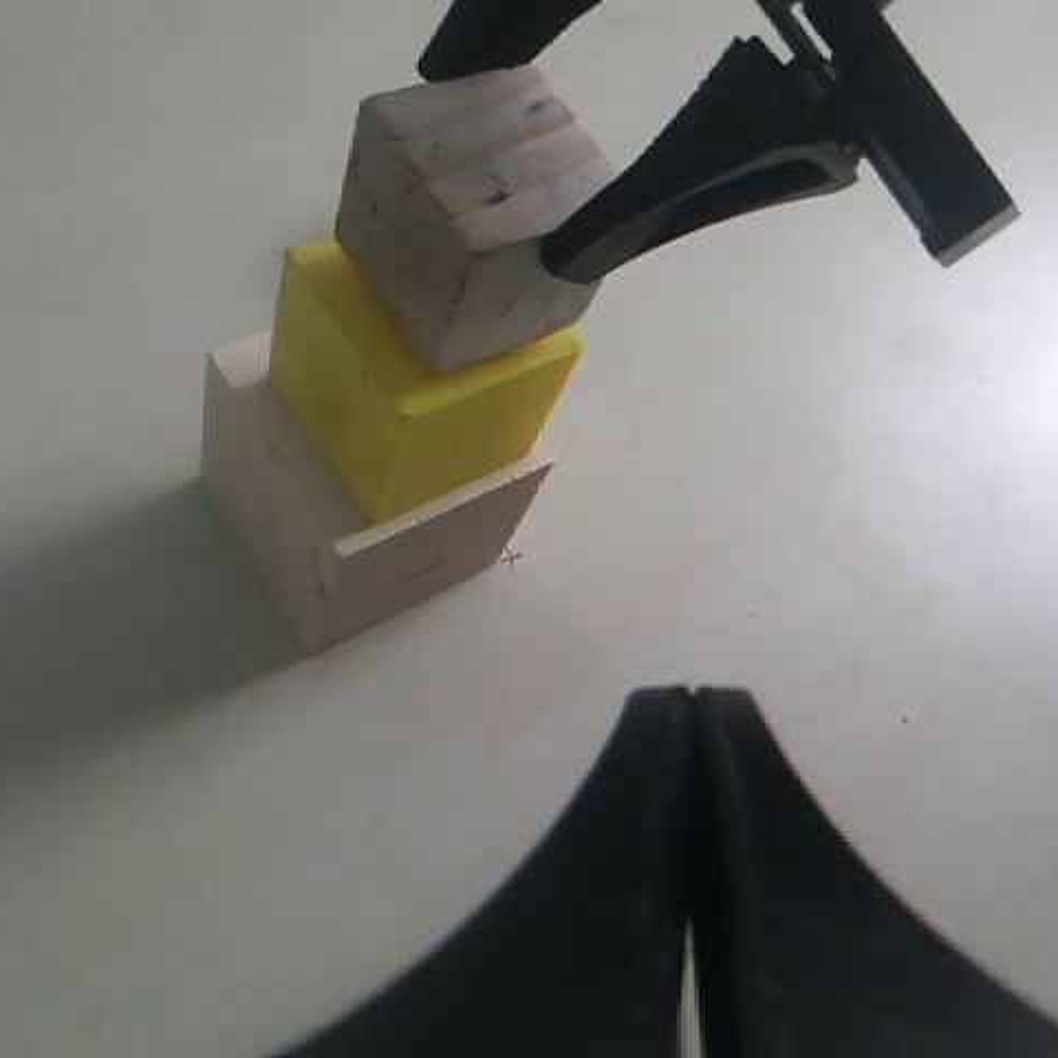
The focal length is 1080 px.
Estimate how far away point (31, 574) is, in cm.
35.1
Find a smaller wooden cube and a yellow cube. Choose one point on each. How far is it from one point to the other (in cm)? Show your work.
Smaller wooden cube: at (466, 166), depth: about 25.2 cm
Yellow cube: at (402, 430), depth: about 28.0 cm
Difference across the image: about 6.4 cm
Depth difference = 28.0 - 25.2 = 2.8 cm
Distance = sqrt(difference across the image^2 + depth difference^2) = sqrt(6.4^2 + 2.8^2) = 7.0 cm
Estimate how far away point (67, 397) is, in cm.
38.4
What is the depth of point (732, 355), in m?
0.52
